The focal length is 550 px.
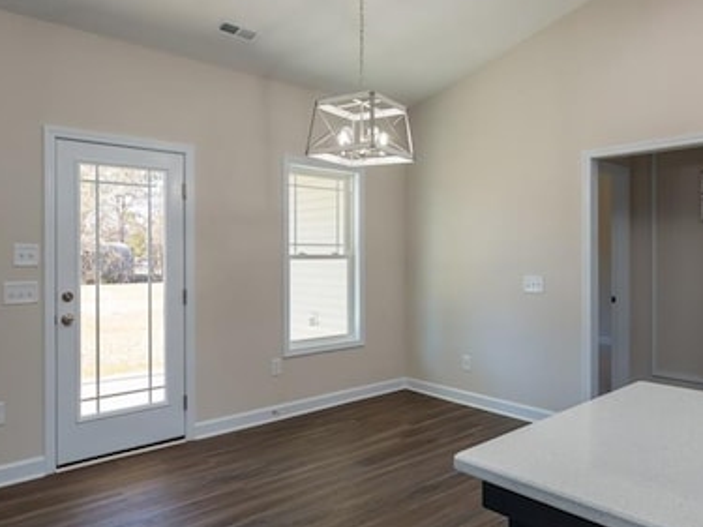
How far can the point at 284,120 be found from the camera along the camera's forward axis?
4641 millimetres

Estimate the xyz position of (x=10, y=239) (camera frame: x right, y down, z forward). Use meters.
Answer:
(-2.06, -0.15, 3.38)

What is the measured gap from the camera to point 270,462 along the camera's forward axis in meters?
3.70

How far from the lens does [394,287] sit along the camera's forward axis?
556 centimetres

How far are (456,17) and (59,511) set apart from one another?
4092 millimetres

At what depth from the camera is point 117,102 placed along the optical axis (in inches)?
148

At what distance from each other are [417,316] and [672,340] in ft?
7.86

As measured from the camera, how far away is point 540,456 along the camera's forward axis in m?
1.28

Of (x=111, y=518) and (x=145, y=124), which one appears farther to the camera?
(x=145, y=124)

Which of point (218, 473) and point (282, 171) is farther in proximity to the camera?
point (282, 171)

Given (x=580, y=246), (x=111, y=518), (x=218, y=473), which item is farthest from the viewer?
(x=580, y=246)

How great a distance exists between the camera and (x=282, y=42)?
4.06m

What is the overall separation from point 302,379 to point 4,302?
2336 millimetres

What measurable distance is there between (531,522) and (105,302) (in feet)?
10.8

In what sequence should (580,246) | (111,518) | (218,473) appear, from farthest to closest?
(580,246) → (218,473) → (111,518)

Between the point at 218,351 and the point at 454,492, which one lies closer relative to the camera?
the point at 454,492

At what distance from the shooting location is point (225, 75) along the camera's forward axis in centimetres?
429

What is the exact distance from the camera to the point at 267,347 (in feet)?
15.0

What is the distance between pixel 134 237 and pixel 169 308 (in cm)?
57

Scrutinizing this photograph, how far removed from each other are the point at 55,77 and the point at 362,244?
2.83 metres

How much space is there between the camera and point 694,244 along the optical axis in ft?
16.2

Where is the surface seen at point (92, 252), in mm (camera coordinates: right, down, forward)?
(-1716, -79, 3707)

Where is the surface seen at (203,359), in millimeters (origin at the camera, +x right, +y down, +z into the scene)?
(-1111, 716, 4197)
